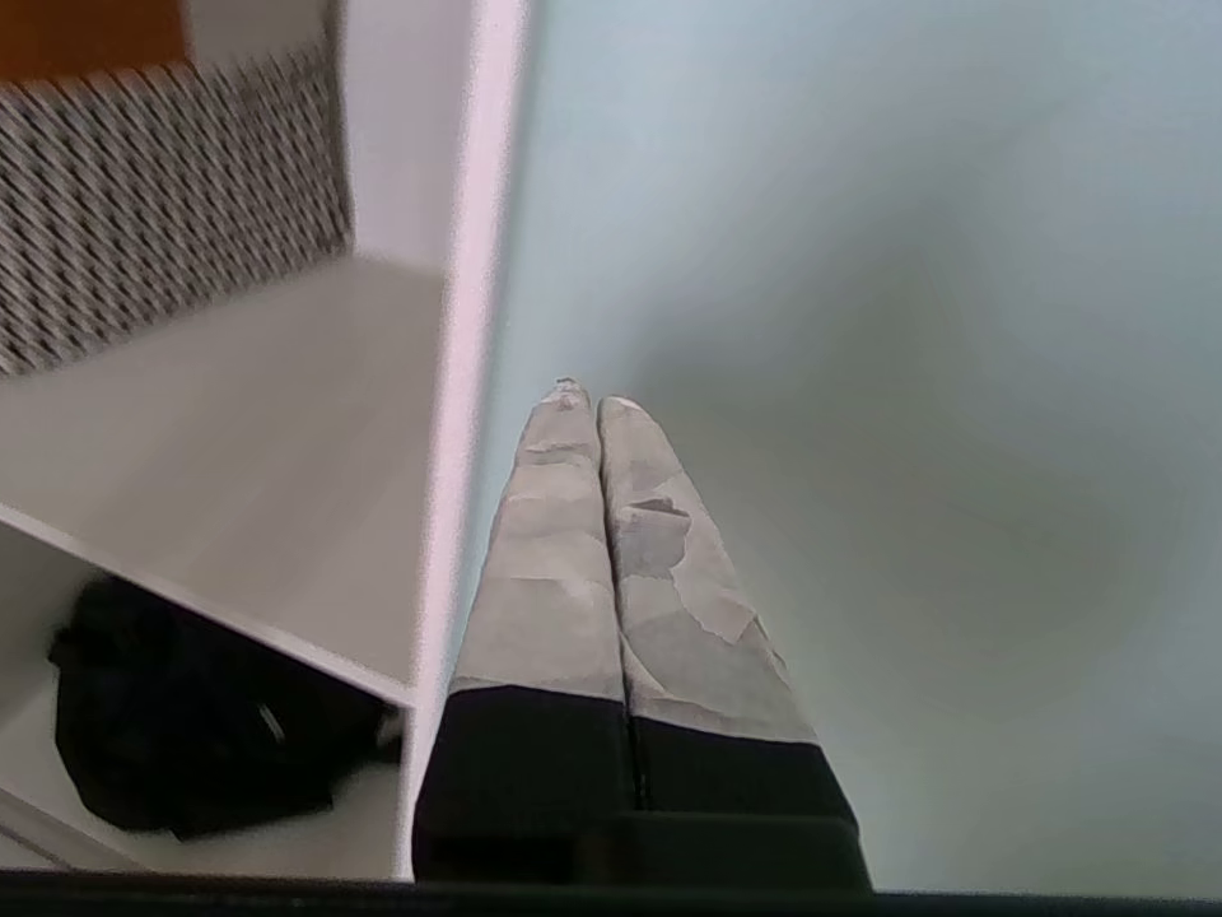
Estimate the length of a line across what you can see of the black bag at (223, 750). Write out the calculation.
True span: about 31.3 cm
Opposite edges: (60, 675), (331, 801)
Span in the image = sqrt((331 - 60)^2 + (801 - 675)^2) = 299 px
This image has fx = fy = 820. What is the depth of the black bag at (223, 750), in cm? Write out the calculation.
Depth = focal length * true span / span in the image = 820 * 31.3 / 299 = 85.8 cm
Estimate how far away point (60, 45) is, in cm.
53.3
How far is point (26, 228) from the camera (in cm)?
56.6
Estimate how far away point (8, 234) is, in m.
0.560
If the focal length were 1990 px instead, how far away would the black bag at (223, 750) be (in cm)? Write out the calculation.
Depth = focal length * true span / span in the image = 1990 * 31.3 / 299 = 208.3 cm
